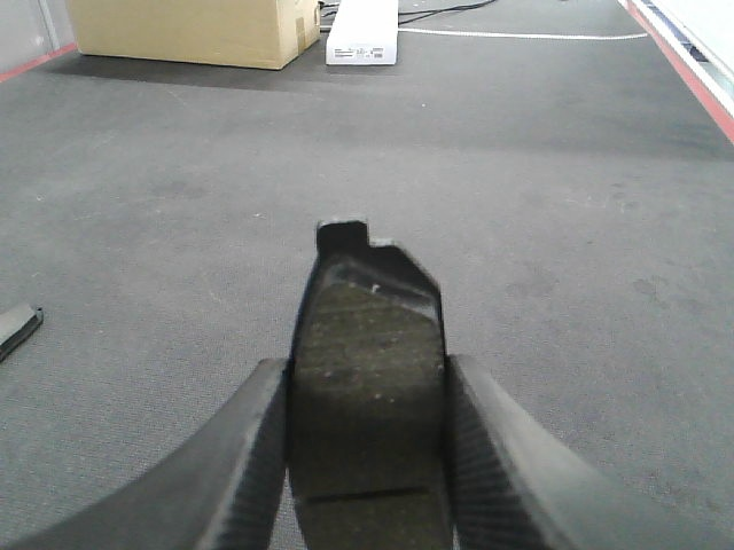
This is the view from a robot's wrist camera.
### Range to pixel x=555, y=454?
roughly 8.4 cm

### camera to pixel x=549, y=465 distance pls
roughly 8.0 cm

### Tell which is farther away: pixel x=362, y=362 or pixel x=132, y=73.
pixel x=132, y=73

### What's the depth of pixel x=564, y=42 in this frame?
roughly 126.4 cm

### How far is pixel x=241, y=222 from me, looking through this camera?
roughly 65.6 cm

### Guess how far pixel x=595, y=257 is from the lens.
roughly 59.1 cm

